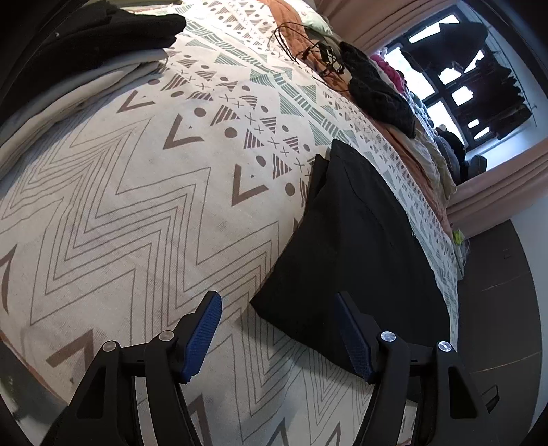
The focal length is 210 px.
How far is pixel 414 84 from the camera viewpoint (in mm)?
1423

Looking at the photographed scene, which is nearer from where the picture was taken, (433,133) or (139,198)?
(139,198)

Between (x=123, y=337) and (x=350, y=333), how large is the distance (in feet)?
0.41

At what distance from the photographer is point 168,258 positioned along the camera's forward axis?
0.423 feet

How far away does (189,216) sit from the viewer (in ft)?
0.49

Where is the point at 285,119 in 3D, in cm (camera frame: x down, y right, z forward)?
(-19.1, 1.7, 29.9)

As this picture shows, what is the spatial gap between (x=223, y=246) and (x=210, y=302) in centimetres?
6.3

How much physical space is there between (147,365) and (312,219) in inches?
7.60

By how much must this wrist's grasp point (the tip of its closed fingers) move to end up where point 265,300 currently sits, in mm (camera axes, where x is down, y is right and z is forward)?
(12, -7, 26)

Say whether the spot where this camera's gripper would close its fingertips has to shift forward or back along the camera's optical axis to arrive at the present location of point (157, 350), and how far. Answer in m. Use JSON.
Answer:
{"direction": "back", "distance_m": 0.068}

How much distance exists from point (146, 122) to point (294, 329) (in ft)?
0.74

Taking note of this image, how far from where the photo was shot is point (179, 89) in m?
0.18

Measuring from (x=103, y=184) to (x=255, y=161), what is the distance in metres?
0.15

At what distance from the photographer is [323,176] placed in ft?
0.89

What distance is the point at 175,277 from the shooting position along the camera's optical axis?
5.03 inches

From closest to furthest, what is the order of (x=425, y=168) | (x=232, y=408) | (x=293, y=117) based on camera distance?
(x=232, y=408)
(x=293, y=117)
(x=425, y=168)

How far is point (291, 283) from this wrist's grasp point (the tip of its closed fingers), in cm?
4.2

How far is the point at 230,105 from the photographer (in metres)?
0.22

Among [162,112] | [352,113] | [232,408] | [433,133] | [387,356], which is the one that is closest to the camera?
[387,356]

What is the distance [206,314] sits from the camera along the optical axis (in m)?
0.09

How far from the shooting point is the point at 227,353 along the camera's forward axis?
12.8cm

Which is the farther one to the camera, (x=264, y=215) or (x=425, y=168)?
(x=425, y=168)

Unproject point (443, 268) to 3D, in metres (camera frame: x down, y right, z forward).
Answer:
(0.114, 0.654, 0.621)

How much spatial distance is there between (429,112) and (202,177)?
8.715 ft

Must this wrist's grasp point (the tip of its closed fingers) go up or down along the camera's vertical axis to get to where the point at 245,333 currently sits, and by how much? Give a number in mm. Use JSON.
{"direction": "down", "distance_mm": 35}

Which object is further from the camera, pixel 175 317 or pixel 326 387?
pixel 326 387

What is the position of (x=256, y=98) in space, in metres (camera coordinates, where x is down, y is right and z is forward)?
(-0.212, -0.028, 0.268)
